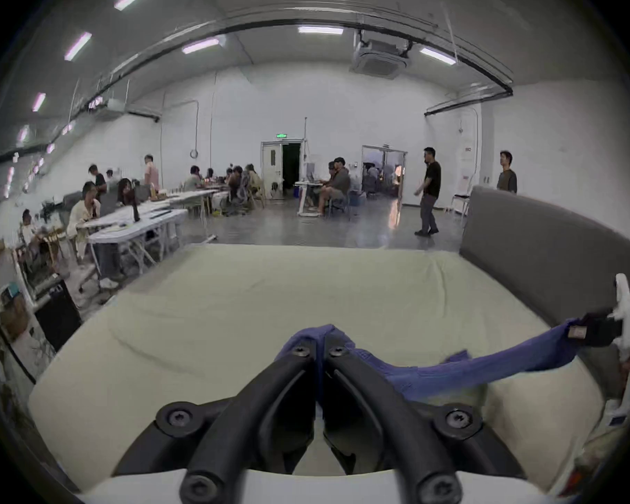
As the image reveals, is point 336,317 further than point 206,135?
No

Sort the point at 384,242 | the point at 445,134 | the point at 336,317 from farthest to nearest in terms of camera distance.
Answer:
the point at 445,134
the point at 384,242
the point at 336,317

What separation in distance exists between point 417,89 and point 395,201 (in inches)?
184.13

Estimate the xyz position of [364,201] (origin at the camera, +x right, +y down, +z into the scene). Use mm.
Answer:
(1610, -1648, 6135)

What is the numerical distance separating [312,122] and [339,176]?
3.445 metres

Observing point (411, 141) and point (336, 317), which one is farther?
point (411, 141)

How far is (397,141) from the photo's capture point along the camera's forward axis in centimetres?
599.3

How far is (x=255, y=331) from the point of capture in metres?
0.557

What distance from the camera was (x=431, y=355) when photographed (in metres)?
0.451

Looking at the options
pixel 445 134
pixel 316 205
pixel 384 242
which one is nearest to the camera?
pixel 384 242

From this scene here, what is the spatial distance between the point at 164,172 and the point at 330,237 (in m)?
7.686

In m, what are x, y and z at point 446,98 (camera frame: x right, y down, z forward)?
(5.165, -6.108, 5.041)

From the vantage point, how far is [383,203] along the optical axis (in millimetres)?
6852

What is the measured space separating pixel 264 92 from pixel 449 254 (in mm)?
7456

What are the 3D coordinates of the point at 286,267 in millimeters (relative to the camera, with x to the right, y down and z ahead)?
(-140, 76, 968)

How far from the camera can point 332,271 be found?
0.947 meters

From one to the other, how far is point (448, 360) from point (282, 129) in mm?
7212

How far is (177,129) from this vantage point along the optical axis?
550.5cm

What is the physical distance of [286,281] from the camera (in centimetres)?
84.3

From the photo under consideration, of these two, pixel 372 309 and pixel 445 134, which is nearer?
pixel 372 309

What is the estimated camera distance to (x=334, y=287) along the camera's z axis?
2.672 feet

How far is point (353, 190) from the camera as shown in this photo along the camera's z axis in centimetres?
585.6

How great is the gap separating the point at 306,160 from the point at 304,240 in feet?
14.723
